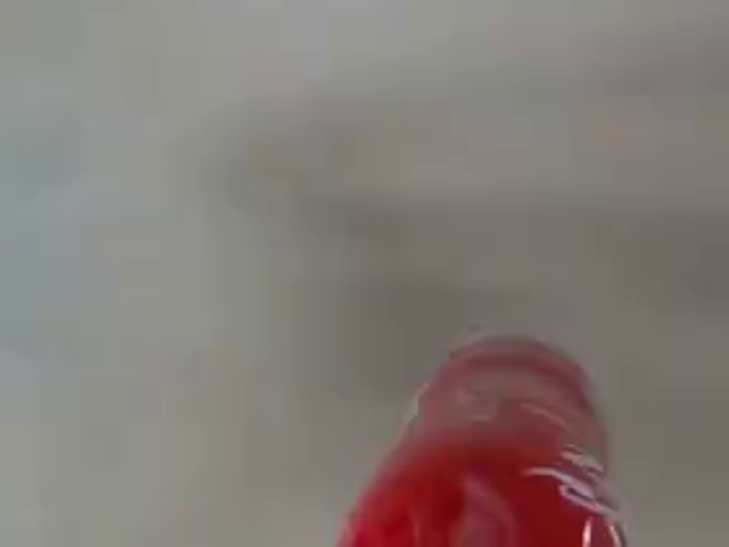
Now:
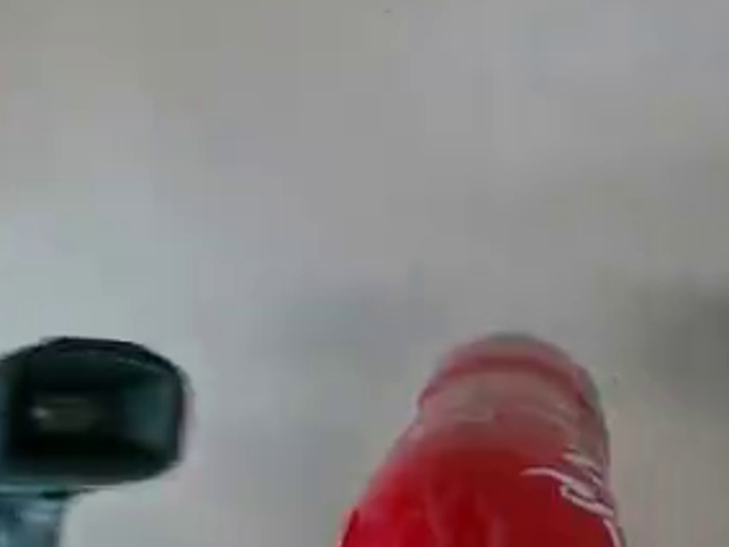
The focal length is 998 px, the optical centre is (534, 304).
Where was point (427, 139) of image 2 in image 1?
[161, 108]
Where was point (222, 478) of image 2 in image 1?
[22, 361]
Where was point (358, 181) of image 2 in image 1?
[113, 134]
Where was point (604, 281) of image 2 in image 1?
[282, 213]
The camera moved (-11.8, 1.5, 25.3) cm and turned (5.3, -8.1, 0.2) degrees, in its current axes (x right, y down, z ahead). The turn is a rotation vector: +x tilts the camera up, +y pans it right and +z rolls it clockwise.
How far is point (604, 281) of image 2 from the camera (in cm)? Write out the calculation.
Match in image 1: (282, 213)
Lens distortion: small
Corrected for the turn = (282, 213) rotated by (-5.3, 8.1, -0.2) degrees = (429, 307)
Parallax in x = 429 - 604 = -175 px
Pixels from centre = 429 - 534 = -105 px
Depth = (focal length * move right - pixels from centre * move ahead) / parallax = (998 * (-11.8) - (-105) * 25.3) / (-175) = (-11776.4 - (-2656.5)) / (-175) = -9119.9 / (-175) = 52.1 cm
